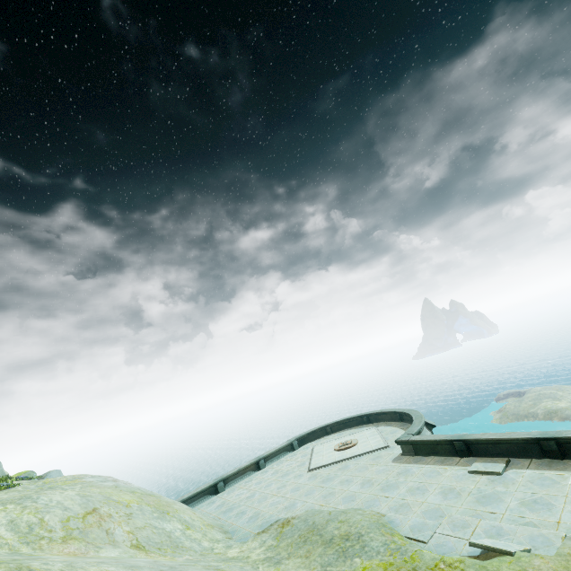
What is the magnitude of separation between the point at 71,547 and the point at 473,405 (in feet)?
311

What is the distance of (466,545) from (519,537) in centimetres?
147

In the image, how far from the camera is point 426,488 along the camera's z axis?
41.7ft

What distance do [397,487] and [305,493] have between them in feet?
17.7

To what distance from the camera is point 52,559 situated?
7.42 metres

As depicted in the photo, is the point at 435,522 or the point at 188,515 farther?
the point at 188,515

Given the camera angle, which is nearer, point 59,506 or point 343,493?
point 59,506

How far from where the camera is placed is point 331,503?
14.2 metres

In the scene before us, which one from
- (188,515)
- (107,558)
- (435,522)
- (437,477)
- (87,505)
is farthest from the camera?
(188,515)

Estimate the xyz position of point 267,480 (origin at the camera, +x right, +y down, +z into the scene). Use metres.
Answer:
(-1.24, 13.97, 20.29)

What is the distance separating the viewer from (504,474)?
39.0 ft

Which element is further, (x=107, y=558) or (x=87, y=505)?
(x=87, y=505)

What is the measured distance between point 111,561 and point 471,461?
15.1 m

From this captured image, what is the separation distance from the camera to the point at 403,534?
32.8 ft

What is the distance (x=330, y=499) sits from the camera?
14583 millimetres

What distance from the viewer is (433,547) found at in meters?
9.09

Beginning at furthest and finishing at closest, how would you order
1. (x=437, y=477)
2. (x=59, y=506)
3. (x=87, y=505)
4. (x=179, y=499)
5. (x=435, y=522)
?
1. (x=179, y=499)
2. (x=437, y=477)
3. (x=87, y=505)
4. (x=59, y=506)
5. (x=435, y=522)

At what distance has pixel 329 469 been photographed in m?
18.5

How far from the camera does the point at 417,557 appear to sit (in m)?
8.31

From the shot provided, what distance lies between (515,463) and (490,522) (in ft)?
14.7

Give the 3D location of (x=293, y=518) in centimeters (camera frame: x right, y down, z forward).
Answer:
(35, 1081, 1317)

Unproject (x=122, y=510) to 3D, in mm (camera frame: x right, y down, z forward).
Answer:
(-7144, 9933, 12512)

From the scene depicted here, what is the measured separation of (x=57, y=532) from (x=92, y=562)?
394 cm
